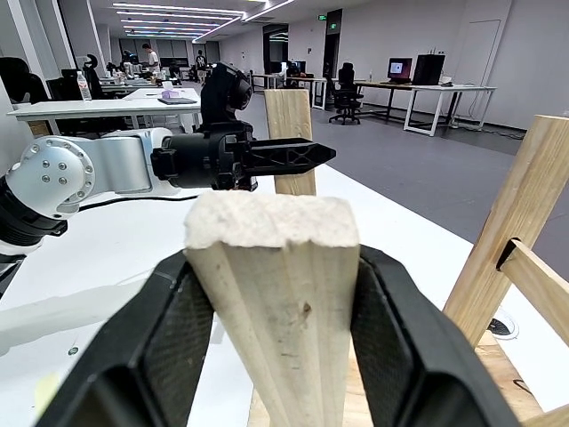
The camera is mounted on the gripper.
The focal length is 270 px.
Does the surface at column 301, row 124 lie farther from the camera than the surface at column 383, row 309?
yep
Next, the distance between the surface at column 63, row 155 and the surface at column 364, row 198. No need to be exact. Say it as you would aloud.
five hundred forty-eight millimetres
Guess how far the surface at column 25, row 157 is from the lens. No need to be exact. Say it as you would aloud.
two hundred twenty-four millimetres
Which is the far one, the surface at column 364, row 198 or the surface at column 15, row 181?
the surface at column 364, row 198
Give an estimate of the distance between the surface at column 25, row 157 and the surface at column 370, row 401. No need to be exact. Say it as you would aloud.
three hundred three millimetres
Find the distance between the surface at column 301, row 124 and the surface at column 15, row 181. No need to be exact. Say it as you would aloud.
two hundred forty-five millimetres
